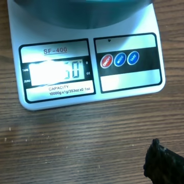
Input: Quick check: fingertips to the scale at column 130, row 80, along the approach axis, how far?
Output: approximately 3.5 inches
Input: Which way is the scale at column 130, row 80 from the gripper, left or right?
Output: right
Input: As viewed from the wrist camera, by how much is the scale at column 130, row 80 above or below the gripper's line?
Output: up: 0.3 inches
